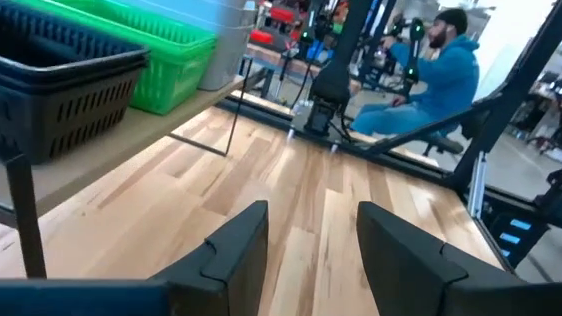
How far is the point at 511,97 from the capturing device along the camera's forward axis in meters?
0.670

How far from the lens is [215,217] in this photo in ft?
1.427

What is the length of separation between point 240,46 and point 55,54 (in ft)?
0.689

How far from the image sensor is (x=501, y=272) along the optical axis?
0.198 ft

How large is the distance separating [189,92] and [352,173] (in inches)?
16.77

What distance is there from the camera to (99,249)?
0.339m

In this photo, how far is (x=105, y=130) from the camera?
9.71 inches

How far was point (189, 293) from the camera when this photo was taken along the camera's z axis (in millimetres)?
39

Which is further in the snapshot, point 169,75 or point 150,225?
point 150,225

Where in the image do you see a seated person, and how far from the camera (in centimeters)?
(437,78), 196.1 centimeters

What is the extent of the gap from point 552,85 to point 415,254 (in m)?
4.710

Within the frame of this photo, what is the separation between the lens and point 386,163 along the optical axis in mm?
775

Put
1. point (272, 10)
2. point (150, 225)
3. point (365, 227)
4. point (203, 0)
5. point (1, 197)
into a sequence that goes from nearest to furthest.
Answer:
point (365, 227), point (1, 197), point (203, 0), point (150, 225), point (272, 10)

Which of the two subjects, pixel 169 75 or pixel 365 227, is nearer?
pixel 365 227

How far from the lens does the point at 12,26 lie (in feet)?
0.850

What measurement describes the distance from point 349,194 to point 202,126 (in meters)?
0.324

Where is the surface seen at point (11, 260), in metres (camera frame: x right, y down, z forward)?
(-0.248, 0.094, 0.300)

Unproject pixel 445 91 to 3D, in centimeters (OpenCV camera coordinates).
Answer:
(103.0, -41.6, 199.5)
